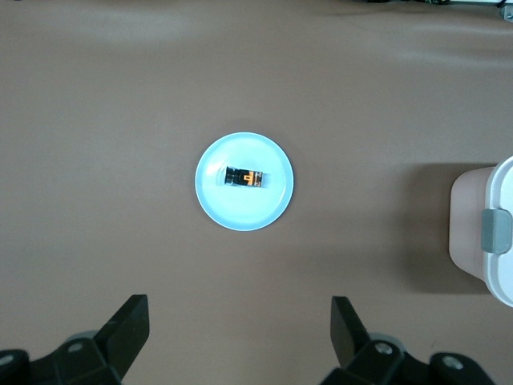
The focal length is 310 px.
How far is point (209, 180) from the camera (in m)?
0.600
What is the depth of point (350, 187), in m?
0.606
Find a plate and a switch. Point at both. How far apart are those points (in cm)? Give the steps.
Plate: pixel (240, 214), depth ≈ 60.3 cm
Switch: pixel (245, 177), depth ≈ 57.0 cm
Difference in the image plane ≈ 7.0 cm
Depth difference = 60.3 - 57.0 = 3.3 cm
Straight-line distance = √(difference in the image plane² + depth difference²) = √(7.0² + 3.3²) = 7.7 cm
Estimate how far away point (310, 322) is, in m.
0.614
